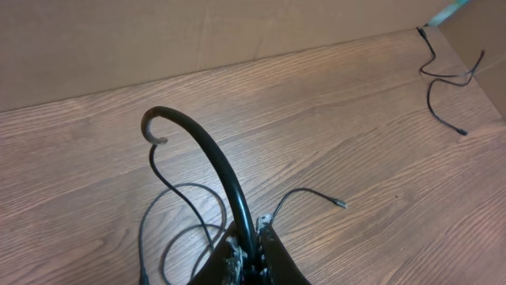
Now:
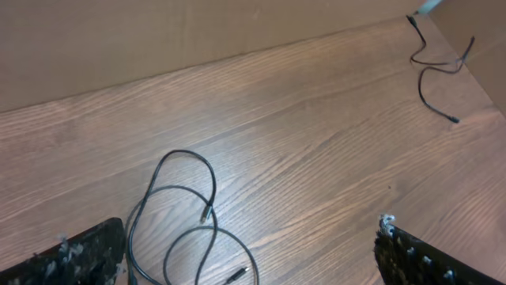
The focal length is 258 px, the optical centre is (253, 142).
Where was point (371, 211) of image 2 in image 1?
[378, 220]
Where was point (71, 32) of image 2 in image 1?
[95, 33]
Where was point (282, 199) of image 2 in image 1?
[290, 204]
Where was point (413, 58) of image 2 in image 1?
[422, 69]
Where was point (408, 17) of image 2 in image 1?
[418, 28]
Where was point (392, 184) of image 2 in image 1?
[399, 193]
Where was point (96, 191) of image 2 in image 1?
[109, 187]
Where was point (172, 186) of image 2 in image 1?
[183, 186]
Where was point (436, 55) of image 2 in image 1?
[445, 68]
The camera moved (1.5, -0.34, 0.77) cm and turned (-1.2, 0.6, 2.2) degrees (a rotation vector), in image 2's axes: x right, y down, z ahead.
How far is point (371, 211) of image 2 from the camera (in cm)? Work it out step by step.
In image 1: (378, 220)
Lens distortion: small
Corrected for the turn = (378, 220) rotated by (1.2, -0.6, -2.2) degrees = (377, 209)
Disparity in x = 377 − 371 = 6 px, too small to triangulate
Depth ≈ 55.3 cm
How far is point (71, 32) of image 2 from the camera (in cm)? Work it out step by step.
In image 1: (95, 33)
Lens distortion: small
Corrected for the turn = (95, 33) rotated by (1.2, -0.6, -2.2) degrees = (86, 32)
Disparity in x = 86 − 71 = 15 px
Pixels from centre = 86 − 253 = -167 px
Depth = (focal length × move right − pixels from centre × move ahead) / disparity = (258 × 1.5 − (-167) × 0.77) / 15 = (387 − (-128.59)) / 15 = 515.59 / 15 = 34.4 cm
